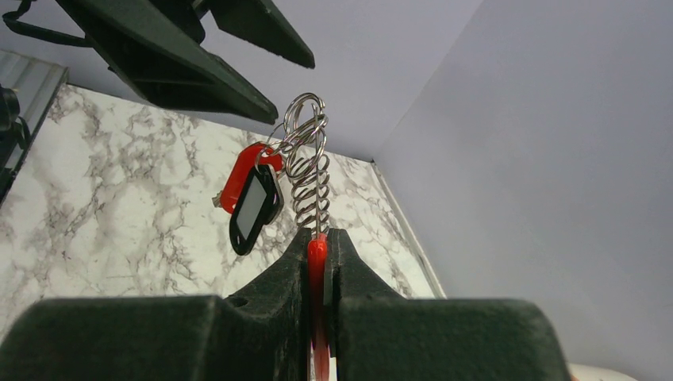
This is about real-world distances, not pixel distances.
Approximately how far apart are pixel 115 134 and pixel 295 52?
0.53m

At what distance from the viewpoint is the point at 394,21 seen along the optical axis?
747 mm

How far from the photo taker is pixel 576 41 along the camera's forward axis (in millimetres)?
575

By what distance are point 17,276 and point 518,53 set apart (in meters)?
0.85

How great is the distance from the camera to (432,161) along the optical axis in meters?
0.82

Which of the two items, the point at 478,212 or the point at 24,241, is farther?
the point at 478,212

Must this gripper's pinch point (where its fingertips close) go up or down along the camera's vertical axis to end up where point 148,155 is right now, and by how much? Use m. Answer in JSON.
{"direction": "up", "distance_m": 0.084}

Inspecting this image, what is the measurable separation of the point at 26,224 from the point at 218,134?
37.2 centimetres

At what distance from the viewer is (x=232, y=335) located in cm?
3.9

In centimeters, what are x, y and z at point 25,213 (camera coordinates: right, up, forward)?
(-39.5, -2.7, 42.8)

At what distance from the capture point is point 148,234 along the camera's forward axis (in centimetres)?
49.2

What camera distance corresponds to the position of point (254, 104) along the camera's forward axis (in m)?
0.18

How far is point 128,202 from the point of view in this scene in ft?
1.68

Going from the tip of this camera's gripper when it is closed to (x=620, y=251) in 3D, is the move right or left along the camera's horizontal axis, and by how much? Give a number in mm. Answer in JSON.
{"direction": "right", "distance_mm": 405}

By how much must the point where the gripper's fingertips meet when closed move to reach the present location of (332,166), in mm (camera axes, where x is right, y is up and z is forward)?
(-9, 85, 720)

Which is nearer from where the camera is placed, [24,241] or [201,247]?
[24,241]

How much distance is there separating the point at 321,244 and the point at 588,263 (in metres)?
0.55

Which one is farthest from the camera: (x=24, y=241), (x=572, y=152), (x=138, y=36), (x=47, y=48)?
(x=47, y=48)

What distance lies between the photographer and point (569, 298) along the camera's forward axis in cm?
52.8

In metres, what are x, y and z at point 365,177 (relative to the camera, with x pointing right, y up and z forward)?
(0.070, 0.041, 0.911)

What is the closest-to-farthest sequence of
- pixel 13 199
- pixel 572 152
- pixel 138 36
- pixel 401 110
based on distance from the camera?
pixel 138 36
pixel 13 199
pixel 572 152
pixel 401 110

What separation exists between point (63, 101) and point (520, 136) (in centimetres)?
81.6

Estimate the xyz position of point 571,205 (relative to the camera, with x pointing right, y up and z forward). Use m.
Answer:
(0.371, -0.020, 0.544)

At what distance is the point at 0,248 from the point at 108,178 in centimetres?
16.0

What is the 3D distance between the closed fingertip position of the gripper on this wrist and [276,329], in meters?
0.10

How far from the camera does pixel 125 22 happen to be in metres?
0.15

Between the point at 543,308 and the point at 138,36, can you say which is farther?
the point at 543,308
